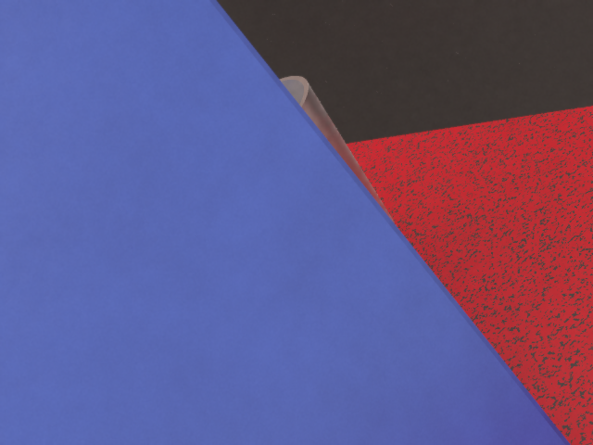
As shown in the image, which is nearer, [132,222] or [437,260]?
[132,222]

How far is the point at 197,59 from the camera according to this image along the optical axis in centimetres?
36.3

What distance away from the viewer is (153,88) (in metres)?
0.356

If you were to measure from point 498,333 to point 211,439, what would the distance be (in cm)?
22.5

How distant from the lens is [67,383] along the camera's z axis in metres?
0.351

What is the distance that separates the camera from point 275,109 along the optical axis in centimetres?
37.9

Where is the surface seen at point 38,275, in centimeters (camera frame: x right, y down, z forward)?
(-7.6, 1.6, 34.3)

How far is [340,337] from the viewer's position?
0.402 m

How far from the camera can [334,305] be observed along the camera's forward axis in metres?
0.399

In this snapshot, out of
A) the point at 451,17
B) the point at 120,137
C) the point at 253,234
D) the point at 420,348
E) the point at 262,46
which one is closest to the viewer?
the point at 120,137

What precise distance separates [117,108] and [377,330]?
0.124 m

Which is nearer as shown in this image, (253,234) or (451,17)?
(253,234)

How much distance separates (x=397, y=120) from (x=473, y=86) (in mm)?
130

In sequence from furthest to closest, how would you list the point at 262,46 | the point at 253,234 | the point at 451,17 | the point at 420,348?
the point at 262,46 > the point at 451,17 > the point at 420,348 > the point at 253,234

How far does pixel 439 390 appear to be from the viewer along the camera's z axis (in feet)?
1.401

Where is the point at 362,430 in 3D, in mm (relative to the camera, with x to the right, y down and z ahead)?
(23, 73, 411)

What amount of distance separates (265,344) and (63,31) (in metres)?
0.121

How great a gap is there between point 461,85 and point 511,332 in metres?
0.640

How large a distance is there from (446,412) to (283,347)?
7.7 centimetres

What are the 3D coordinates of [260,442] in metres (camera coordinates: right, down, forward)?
(-0.012, 0.073, 0.389)

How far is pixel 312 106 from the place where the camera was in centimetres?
62.9

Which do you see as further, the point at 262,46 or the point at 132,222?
the point at 262,46

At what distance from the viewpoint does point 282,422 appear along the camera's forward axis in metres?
0.393
